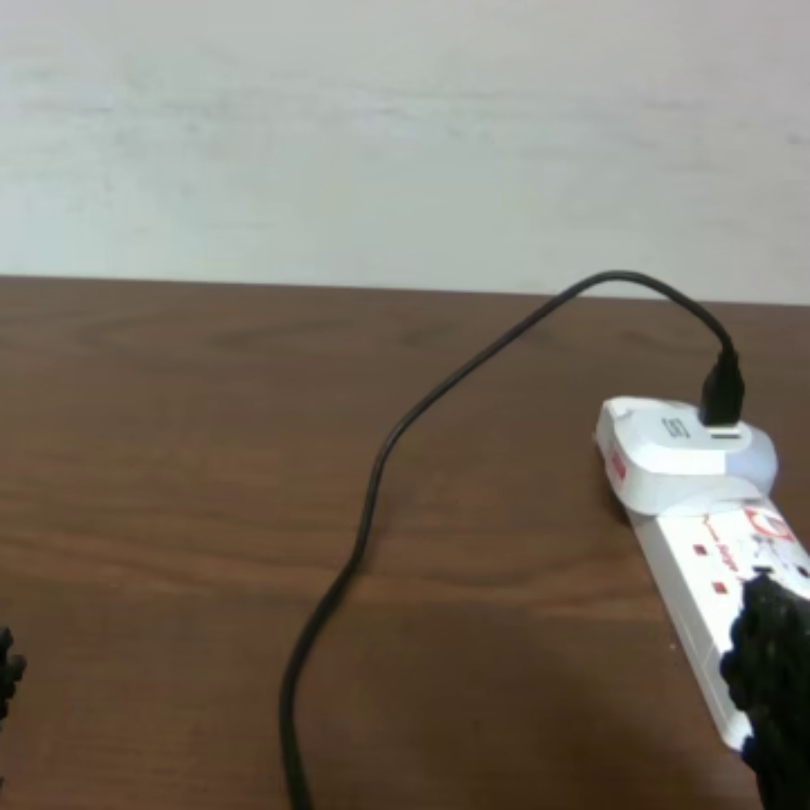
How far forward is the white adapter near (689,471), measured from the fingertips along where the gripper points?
Something like 209 mm.
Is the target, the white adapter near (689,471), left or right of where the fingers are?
The answer is right.
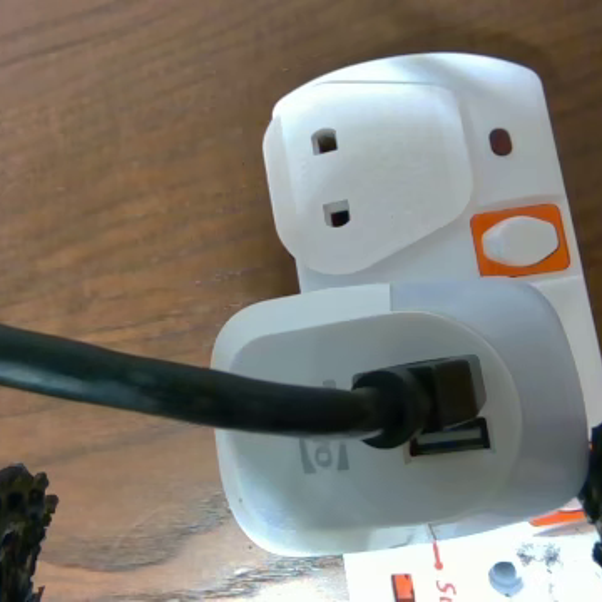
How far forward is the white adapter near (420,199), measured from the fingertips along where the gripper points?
Something like 53 mm.
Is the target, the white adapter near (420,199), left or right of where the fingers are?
The answer is right.
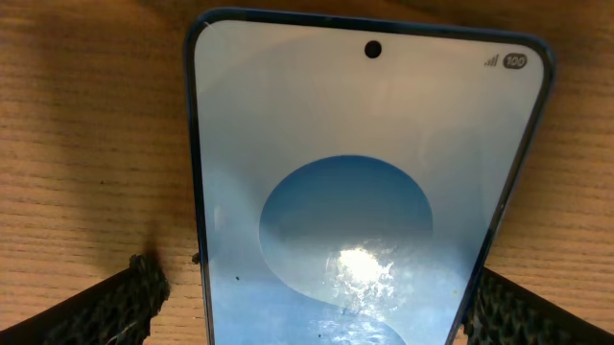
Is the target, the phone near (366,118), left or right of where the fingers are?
The answer is right.
